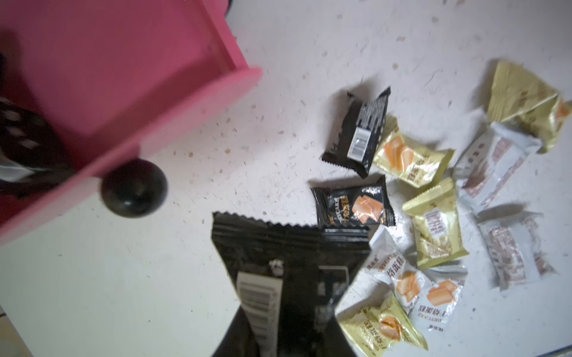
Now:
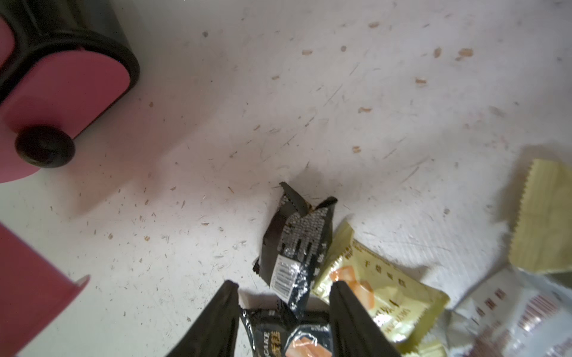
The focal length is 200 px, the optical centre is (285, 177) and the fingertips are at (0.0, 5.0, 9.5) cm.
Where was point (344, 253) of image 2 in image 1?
[394, 128]
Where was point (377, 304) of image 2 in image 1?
[415, 159]
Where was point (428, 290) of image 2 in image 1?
[442, 151]
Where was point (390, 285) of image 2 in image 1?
[421, 147]
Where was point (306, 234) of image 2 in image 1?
[375, 111]
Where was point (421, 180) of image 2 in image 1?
[435, 84]
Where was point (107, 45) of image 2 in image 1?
out of view
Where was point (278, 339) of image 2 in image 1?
[346, 200]
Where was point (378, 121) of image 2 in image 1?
[409, 46]
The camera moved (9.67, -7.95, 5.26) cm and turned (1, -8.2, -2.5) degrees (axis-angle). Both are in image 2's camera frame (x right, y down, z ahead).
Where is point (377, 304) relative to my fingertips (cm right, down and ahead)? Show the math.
Match in image 1: (415, 159)
Lens distortion: small
With the camera's turn undone = (415, 159) rotated by (-1, 8.2, 2.5) degrees = (461, 168)
Shift in y = 168 − 304 = -136 px
Pixels from centre = 168 − 177 = -9 px
Depth = (focal length × move down − pixels from centre × move ahead) / shift = (200 × (-7.95) − (-9) × 5.26) / (-136) = (-1590 − (-47.34)) / (-136) = -1542.66 / (-136) = 11.3 cm
Right of the camera ≈ 5.3 cm
Down from the camera ≈ 6.8 cm
Offset = (right, down, depth) − fingertips = (5.3, 6.8, 11.3) − (0.0, 5.0, 9.5) = (5.3, 1.8, 1.8) cm
Between the fingers? no
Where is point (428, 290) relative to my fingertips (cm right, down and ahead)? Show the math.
Match in image 1: (442, 151)
Lens distortion: small, but non-square pixels can throw off triangulation
Depth by eye ≈ 12.1 cm
Right of the camera ≈ 8.7 cm
Down from the camera ≈ 6.4 cm
Offset = (right, down, depth) − fingertips = (8.7, 6.4, 12.1) − (0.0, 5.0, 9.5) = (8.7, 1.4, 2.6) cm
Between the fingers? no
